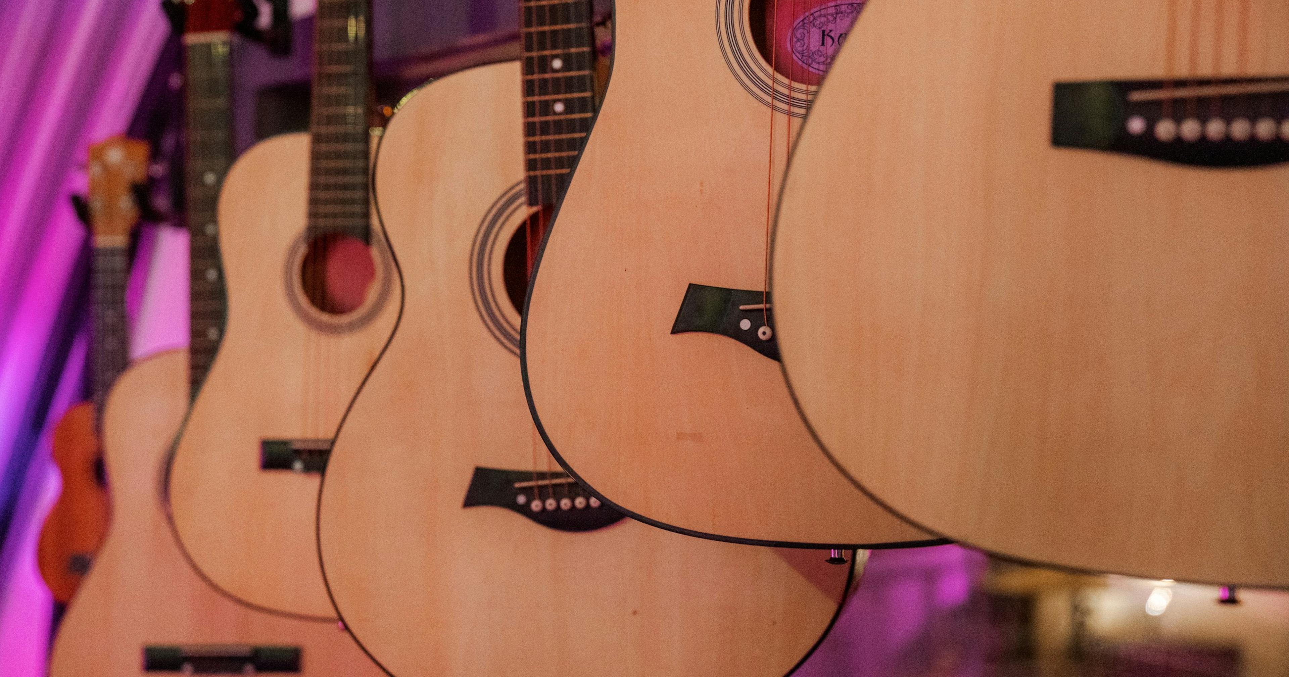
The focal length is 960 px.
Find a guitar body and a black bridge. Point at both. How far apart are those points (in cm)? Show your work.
Guitar body: at (270, 393), depth: about 97.0 cm
Black bridge: at (540, 498), depth: about 76.7 cm
Gap across the image: about 30.4 cm
Depth gap = 97.0 - 76.7 = 20.3 cm
Distance = sqrt(gap across the image^2 + depth gap^2) = sqrt(30.4^2 + 20.3^2) = 36.6 cm
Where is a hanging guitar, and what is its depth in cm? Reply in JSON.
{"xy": [106, 365], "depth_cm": 115.9}
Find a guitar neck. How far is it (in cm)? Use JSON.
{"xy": [205, 188], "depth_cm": 110.3}
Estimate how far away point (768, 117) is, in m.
0.669
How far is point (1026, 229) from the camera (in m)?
0.524
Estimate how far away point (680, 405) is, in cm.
64.2
